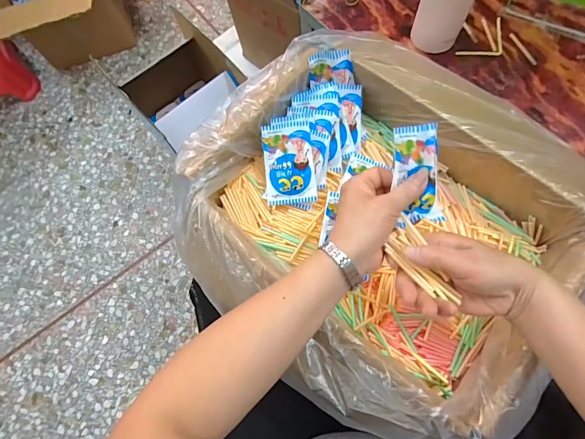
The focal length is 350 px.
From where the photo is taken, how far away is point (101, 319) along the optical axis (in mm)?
1094

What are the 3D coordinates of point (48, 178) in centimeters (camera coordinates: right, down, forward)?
(-88.0, -14.8, 126.3)

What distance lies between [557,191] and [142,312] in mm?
1092

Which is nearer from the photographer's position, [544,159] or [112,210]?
[544,159]

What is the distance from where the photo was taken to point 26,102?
1385mm

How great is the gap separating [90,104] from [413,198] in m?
1.416

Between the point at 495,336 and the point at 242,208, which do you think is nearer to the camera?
the point at 495,336

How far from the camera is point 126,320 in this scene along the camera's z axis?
3.578 ft

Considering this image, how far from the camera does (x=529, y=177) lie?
1.308ft

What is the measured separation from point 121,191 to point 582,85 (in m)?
1.258

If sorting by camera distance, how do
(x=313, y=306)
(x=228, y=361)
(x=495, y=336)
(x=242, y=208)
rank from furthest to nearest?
(x=242, y=208) > (x=495, y=336) > (x=313, y=306) > (x=228, y=361)

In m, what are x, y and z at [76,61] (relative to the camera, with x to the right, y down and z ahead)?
(-0.868, -0.636, 1.407)

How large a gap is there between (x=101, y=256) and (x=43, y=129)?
589 millimetres

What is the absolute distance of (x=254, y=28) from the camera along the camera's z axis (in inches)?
36.06

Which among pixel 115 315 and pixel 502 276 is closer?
pixel 502 276

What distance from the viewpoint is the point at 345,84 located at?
0.479m

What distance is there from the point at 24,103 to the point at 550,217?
1735 mm

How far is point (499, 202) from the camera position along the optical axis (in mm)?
464

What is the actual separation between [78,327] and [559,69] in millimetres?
1334

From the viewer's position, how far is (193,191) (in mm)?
422

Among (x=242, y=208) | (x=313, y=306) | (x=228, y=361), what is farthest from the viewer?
(x=242, y=208)

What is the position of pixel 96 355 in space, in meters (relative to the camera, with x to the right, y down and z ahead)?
(-0.594, 0.412, 1.062)

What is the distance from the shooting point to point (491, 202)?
1.554 ft
